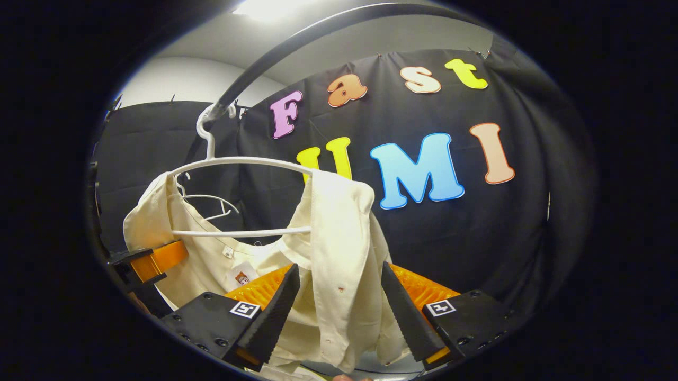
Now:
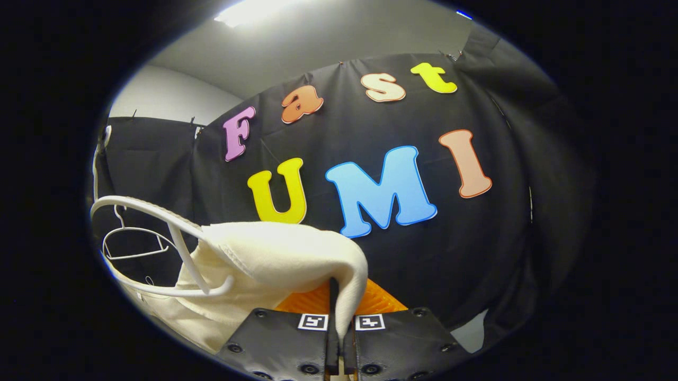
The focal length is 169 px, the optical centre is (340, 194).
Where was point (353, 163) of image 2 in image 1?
[394, 144]
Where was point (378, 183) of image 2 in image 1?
[416, 163]
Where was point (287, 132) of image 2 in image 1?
[334, 115]
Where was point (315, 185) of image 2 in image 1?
[361, 161]
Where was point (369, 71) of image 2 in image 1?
[407, 64]
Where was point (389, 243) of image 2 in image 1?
[421, 216]
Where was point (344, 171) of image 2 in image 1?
[386, 150]
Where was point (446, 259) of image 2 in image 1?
[468, 238]
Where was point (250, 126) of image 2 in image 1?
[298, 108]
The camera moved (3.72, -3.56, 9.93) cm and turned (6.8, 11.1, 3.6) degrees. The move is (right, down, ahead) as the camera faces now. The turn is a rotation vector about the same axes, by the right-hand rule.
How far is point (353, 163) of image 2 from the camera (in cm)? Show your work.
Match in image 1: (394, 144)
Lens distortion: too large to triangulate
Depth ≈ 60.3 cm
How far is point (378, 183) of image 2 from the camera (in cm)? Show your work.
Match in image 1: (416, 163)
Lens distortion: too large to triangulate
Depth ≈ 57.8 cm
